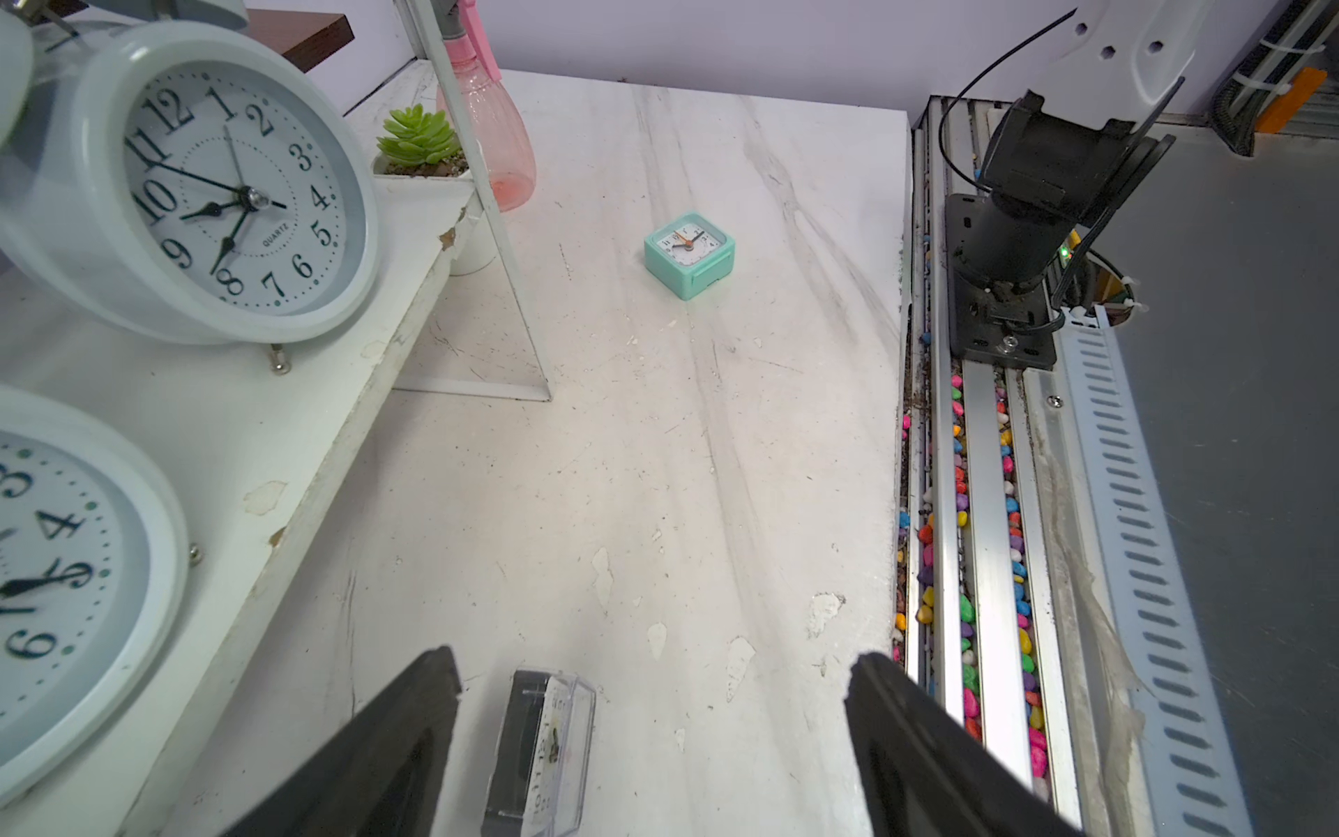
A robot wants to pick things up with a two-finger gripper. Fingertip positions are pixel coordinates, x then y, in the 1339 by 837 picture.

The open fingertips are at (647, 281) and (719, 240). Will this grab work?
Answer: Yes

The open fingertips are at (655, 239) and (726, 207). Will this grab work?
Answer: No

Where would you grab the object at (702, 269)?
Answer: [[641, 257], [707, 294]]

